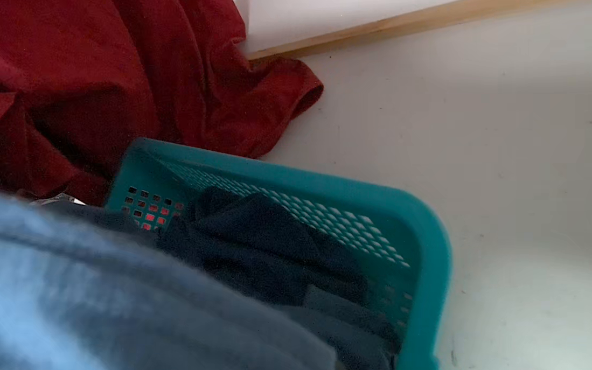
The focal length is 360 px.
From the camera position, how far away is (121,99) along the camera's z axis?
1.119 feet

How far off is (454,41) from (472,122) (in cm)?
7.2

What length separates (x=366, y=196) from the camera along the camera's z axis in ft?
0.634

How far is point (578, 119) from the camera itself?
0.236 meters

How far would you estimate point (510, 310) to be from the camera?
0.230 metres

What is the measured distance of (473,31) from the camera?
294mm

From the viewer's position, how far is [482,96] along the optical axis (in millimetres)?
275

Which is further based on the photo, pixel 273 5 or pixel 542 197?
pixel 273 5

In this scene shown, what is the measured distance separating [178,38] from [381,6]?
24.5 cm

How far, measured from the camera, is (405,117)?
0.308m

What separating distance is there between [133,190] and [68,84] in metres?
0.138

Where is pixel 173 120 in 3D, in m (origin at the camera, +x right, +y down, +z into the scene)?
(-0.158, -0.078, 0.452)

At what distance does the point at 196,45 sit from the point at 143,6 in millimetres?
80

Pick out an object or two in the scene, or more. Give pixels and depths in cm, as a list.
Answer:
- navy t-shirt (261, 245): 28.1 cm

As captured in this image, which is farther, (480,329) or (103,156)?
(103,156)

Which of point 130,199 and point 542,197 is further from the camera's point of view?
point 130,199

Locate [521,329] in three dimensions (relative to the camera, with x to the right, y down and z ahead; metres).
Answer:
(0.132, 0.079, 0.225)

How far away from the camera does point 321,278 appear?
0.266 meters
